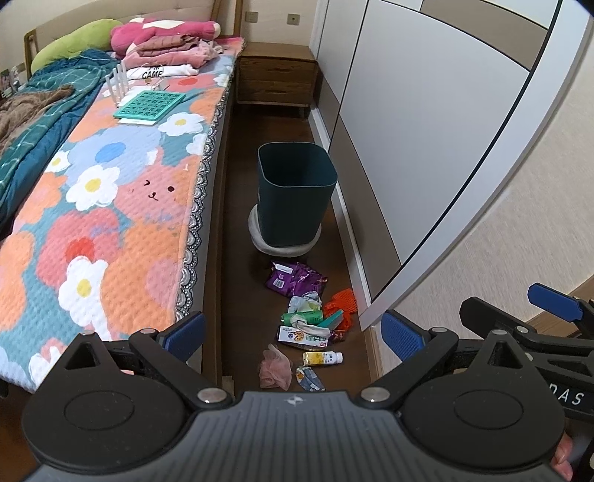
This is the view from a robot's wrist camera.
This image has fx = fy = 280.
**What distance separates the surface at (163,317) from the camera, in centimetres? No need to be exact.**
About 45 centimetres.

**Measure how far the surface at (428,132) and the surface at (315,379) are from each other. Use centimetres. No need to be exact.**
About 78 centimetres.

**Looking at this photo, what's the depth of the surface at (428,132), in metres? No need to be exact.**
It's about 0.58 metres away.

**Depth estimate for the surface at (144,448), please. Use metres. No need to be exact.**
Estimated at 0.04 metres.

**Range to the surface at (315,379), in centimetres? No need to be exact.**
It's 83 centimetres away.

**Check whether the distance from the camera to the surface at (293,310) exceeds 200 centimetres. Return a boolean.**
False

